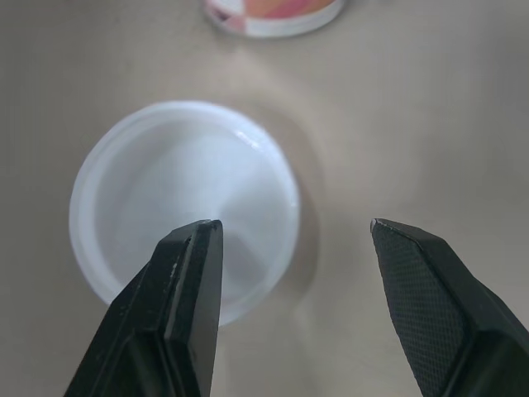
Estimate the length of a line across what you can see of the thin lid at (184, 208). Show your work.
Physical size ~ 7.2 cm
Edges: (73, 188), (298, 229)
Size in pixels = sqrt((298 - 73)**2 + (229 - 188)**2) = 229 px
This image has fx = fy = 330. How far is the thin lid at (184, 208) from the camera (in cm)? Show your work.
Depth = focal length * physical size / size in pixels = 330 * 7.2 / 229 = 10.4 cm
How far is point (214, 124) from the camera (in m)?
0.11
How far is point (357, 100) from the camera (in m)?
0.11
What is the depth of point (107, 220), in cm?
10.1
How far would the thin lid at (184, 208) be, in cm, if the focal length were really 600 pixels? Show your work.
Depth = focal length * physical size / size in pixels = 600 * 7.2 / 229 = 18.9 cm
